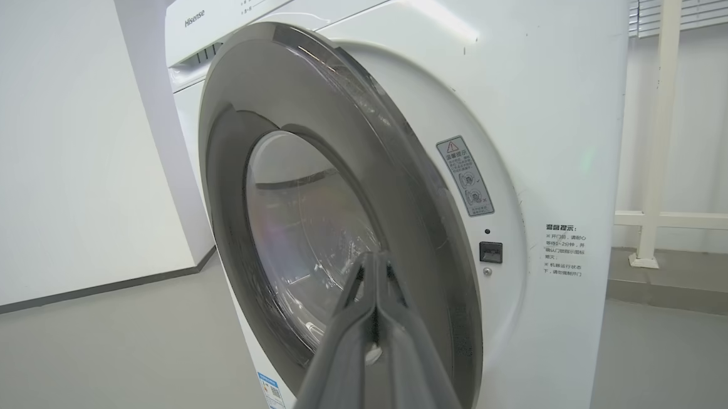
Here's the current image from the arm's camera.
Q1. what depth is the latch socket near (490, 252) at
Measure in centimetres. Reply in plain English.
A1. The depth at the latch socket near (490, 252) is 30.8 cm.

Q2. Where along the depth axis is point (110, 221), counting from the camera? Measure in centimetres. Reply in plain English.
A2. The z-distance from the camera to point (110, 221) is 128.8 cm.

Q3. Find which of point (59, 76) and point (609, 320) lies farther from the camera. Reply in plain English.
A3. As for point (59, 76) and point (609, 320), the farther away is point (59, 76).

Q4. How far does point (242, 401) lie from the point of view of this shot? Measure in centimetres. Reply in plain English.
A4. The camera is separated from point (242, 401) by 76.8 cm.

